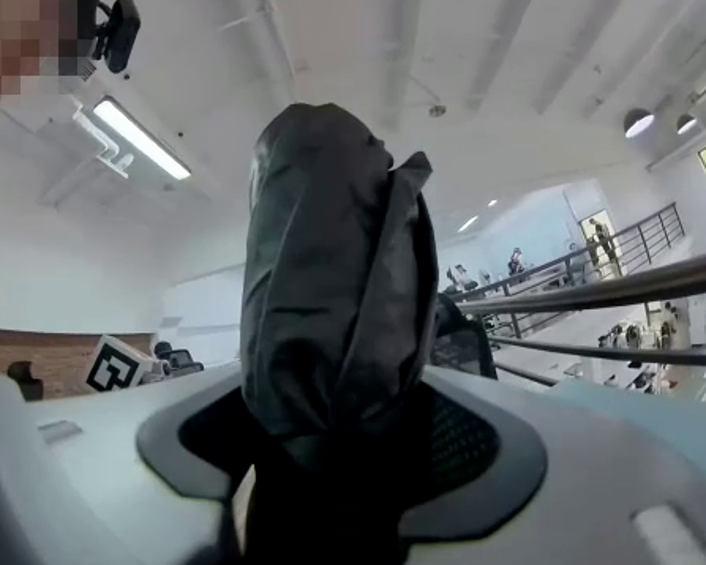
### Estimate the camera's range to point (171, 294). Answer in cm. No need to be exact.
Looks like 322 centimeters.

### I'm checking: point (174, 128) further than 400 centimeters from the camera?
No.

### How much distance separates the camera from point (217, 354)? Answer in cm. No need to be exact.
Maybe 402 centimeters.

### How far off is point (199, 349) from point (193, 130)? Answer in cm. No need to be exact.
I'd say 342 centimeters.

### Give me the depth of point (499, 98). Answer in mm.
Its depth is about 2824 millimeters.

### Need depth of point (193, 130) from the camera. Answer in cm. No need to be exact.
It's roughly 200 centimeters from the lens.

